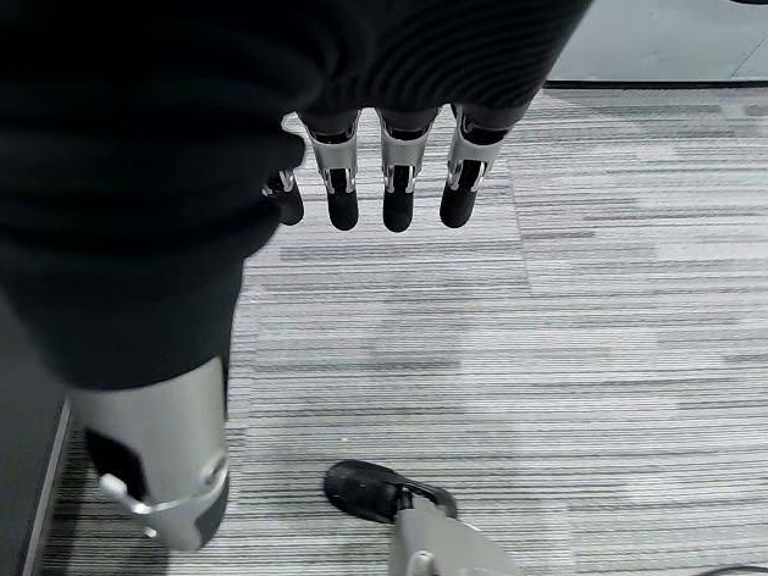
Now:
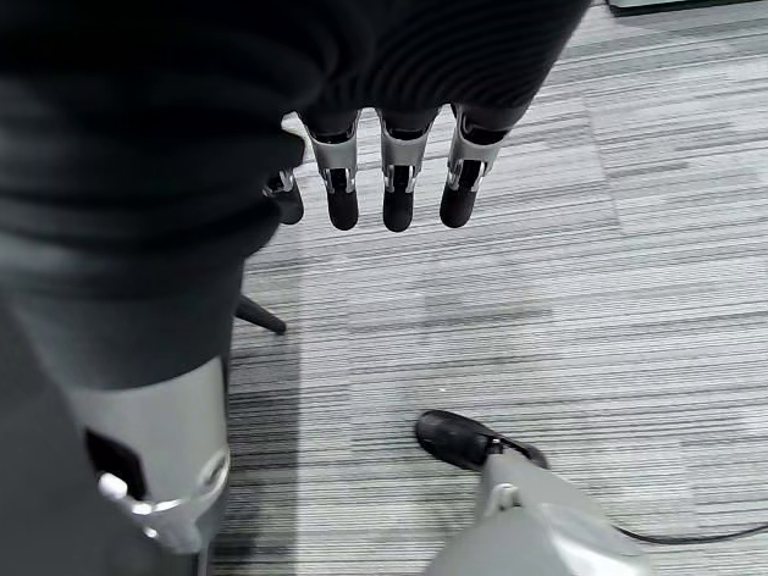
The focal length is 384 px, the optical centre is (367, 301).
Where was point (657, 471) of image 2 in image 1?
[543, 536]
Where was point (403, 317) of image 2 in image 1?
[314, 358]
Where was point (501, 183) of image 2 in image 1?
[425, 231]
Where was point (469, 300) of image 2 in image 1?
[382, 346]
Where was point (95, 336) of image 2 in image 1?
on the gripper
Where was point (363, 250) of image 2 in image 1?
[281, 284]
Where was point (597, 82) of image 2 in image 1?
[521, 147]
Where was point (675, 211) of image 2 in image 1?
[579, 277]
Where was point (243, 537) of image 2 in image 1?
out of view
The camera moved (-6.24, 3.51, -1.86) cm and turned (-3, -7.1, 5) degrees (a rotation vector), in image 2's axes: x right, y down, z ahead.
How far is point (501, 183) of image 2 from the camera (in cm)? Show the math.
Match in image 1: (425, 231)
Lens distortion: small
Corrected for the turn = (425, 231) rotated by (3, 7.1, -5) degrees = (468, 201)
Parallax in x = 468 − 501 = -33 px
Pixels from centre = 468 − 367 = 101 px
Depth = (focal length × move right − pixels from centre × move ahead) ÷ parallax = (384 × (-6.24) − 101 × (-1.86)) ÷ (-33) = (-2396.16 − (-187.86)) ÷ (-33) = -2208.3 ÷ (-33) = 66.9 cm
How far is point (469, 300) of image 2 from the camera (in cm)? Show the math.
Match in image 1: (382, 346)
Lens distortion: small
Corrected for the turn = (382, 346) rotated by (3, 7.1, -5) degrees = (433, 323)
Parallax in x = 433 − 469 = -36 px
Pixels from centre = 433 − 367 = 66 px
Depth = (focal length × move right − pixels from centre × move ahead) ÷ parallax = (384 × (-6.24) − 66 × (-1.86)) ÷ (-36) = (-2396.16 − (-122.76)) ÷ (-36) = -2273.4 ÷ (-36) = 63.2 cm
